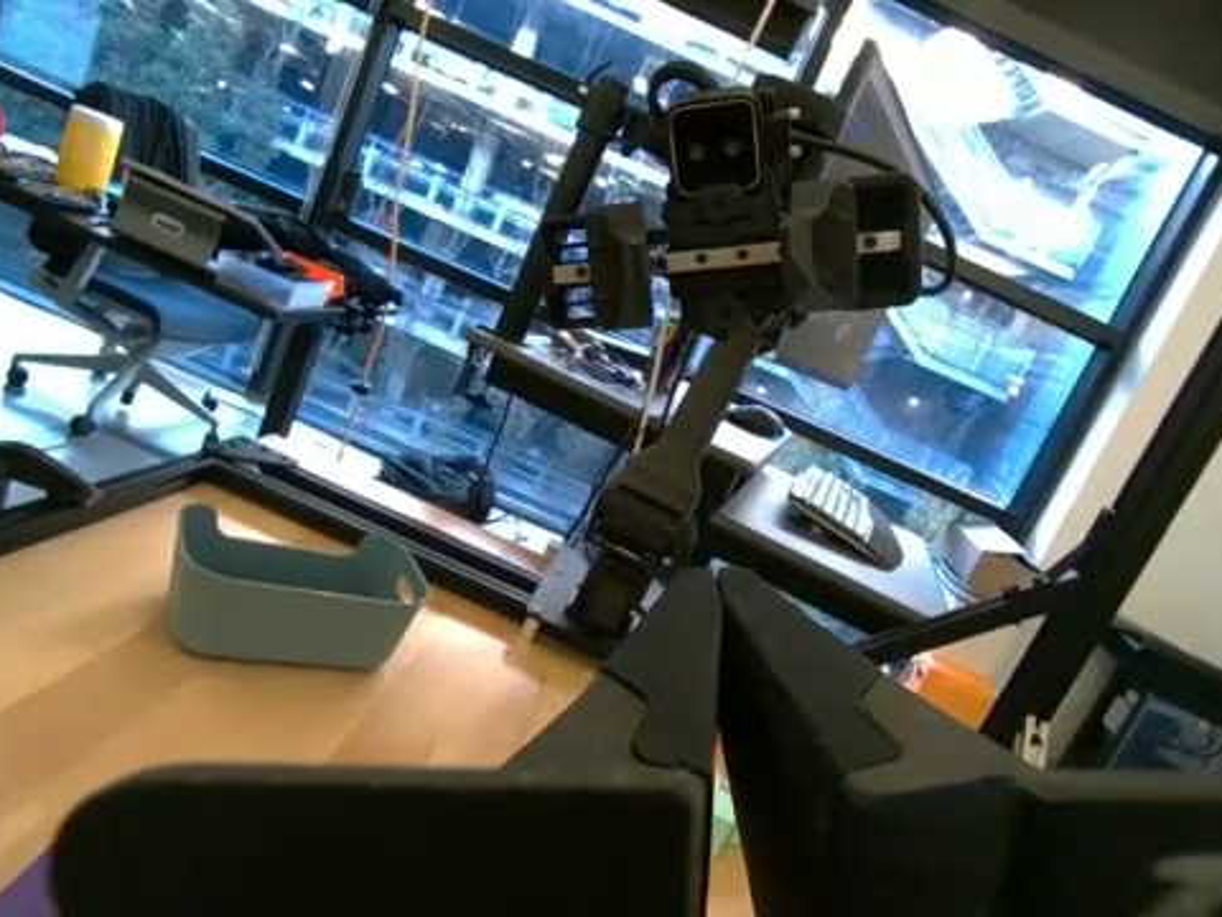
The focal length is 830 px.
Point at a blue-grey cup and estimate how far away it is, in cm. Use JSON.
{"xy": [291, 592], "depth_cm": 49.3}
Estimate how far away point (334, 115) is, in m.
3.323
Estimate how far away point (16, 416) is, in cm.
253.5
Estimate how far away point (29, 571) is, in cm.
49.6
